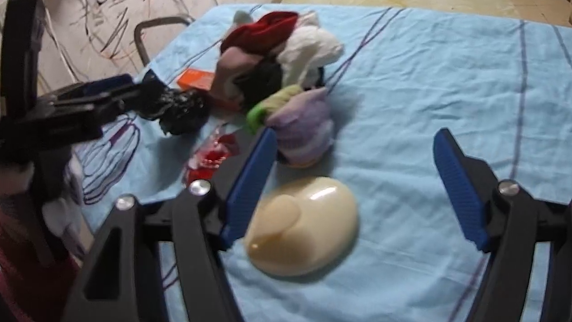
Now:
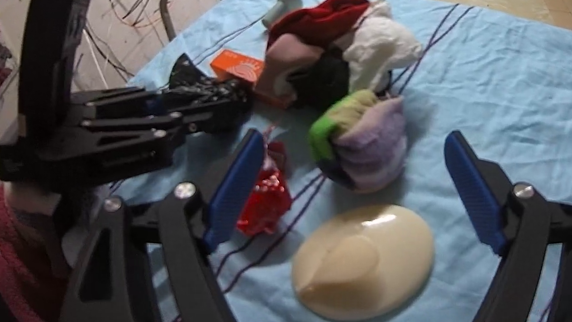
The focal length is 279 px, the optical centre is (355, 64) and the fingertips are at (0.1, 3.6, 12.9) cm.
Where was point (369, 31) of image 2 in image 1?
[297, 38]
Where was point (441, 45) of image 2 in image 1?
[372, 45]
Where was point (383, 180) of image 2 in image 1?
[309, 154]
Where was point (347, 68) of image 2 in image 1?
[280, 69]
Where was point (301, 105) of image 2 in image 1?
[248, 104]
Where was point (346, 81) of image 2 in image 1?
[280, 80]
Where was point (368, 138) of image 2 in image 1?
[290, 118]
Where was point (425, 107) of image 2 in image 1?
[353, 97]
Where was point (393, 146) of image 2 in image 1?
[315, 126]
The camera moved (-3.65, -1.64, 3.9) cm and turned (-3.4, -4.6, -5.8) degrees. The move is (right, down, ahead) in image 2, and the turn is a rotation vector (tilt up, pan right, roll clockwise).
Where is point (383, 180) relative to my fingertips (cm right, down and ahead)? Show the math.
In image 1: (309, 154)
Lens distortion: too large to triangulate
Depth ≈ 14.2 cm
Right of the camera ≈ 1.5 cm
Down from the camera ≈ 6.3 cm
Offset = (right, down, depth) - fingertips = (1.5, 6.3, 14.2) - (0.1, 3.6, 12.9) = (1.4, 2.7, 1.3) cm
Is that point where the fingertips would close? no
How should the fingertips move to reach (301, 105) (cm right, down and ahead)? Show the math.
In image 1: (248, 104)
Lens distortion: too large to triangulate
Depth ≈ 19.2 cm
Right of the camera = (x - centre x) · depth / focal length = (301 - 355) · 19.2 / 279 = -3.7 cm
Down from the camera = (y - centre y) · depth / focal length = (105 - 64) · 19.2 / 279 = 2.8 cm
Offset = (right, down, depth) - fingertips = (-3.7, 2.8, 19.2) - (0.1, 3.6, 12.9) = (-3.8, -0.8, 6.3) cm
Is that point where the fingertips would close? no
